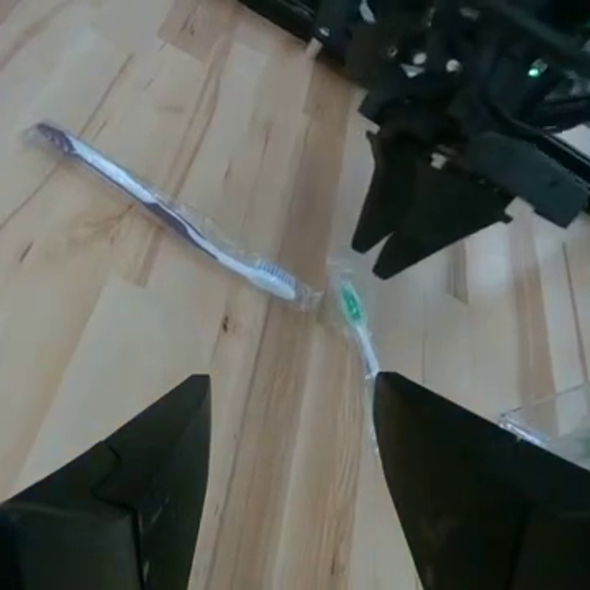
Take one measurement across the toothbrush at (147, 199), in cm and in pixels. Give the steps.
Actual span ~ 19.0 cm
Opposite edges: (36, 128), (296, 295)
Apparent span = sqrt((296 - 36)**2 + (295 - 128)**2) = 309 px
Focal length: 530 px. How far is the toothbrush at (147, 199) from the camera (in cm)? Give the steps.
Depth = focal length * actual span / apparent span = 530 * 19.0 / 309 = 32.6 cm
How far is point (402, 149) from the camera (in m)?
0.341
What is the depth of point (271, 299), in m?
0.342
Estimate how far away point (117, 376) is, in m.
0.275
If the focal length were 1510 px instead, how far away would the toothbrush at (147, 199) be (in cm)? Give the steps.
Depth = focal length * actual span / apparent span = 1510 * 19.0 / 309 = 92.8 cm
